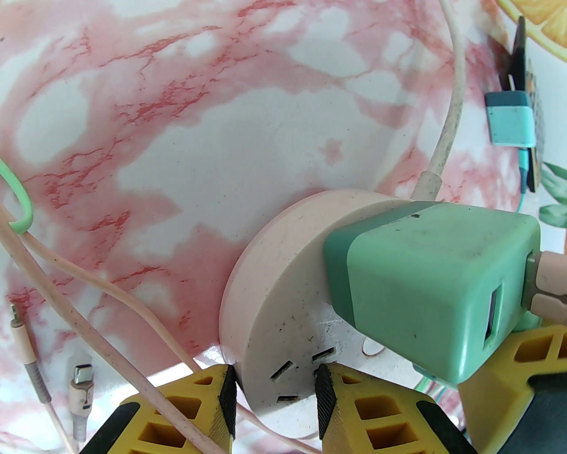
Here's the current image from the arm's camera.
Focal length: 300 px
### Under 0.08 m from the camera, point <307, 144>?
no

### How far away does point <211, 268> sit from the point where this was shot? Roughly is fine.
0.10 m

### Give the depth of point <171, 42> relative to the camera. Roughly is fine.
0.08 m

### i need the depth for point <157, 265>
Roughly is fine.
0.09 m

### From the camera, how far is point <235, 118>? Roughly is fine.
0.10 m

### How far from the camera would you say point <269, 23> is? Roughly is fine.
0.09 m

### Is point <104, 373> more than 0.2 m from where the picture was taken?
no

